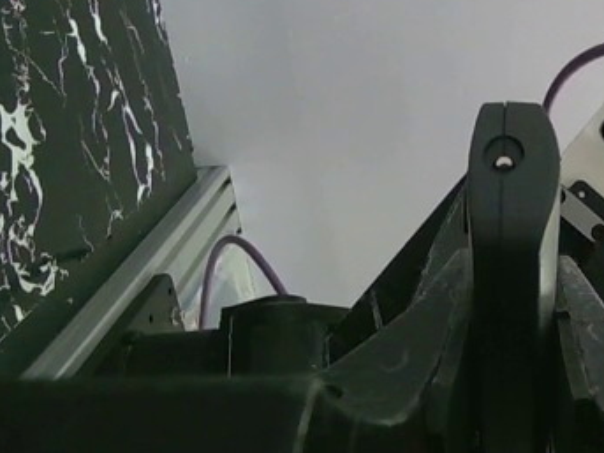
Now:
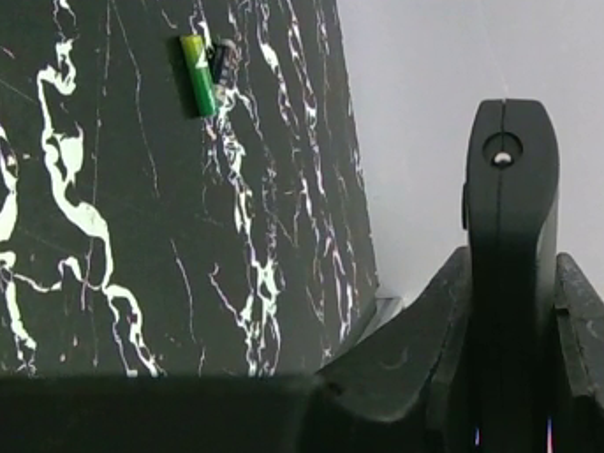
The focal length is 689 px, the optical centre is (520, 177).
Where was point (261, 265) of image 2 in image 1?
[6, 109]
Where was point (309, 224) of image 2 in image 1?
[82, 72]
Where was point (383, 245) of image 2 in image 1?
[202, 110]
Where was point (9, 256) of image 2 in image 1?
out of view
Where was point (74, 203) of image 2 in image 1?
out of view
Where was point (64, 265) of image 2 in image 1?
out of view
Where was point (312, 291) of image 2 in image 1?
[91, 147]
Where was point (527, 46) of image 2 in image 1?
out of view
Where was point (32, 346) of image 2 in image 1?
out of view
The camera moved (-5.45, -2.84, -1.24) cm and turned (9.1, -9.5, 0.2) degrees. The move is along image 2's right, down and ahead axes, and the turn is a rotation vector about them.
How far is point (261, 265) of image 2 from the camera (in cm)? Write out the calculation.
Same point in image 1: (6, 109)
Lens distortion: too large to triangulate
Depth by eye ~ 42.4 cm
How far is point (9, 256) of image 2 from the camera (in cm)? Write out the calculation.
Same point in image 1: out of view, so can't triangulate
Depth by eye ~ 23.1 cm
